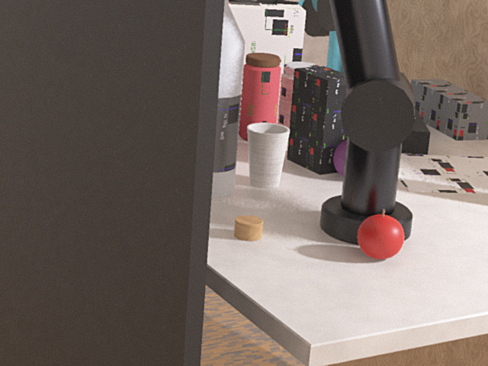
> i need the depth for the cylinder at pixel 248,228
Depth: 1.59 m.
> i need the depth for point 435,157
Depth: 2.06 m.
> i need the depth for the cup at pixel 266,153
Depth: 1.80 m.
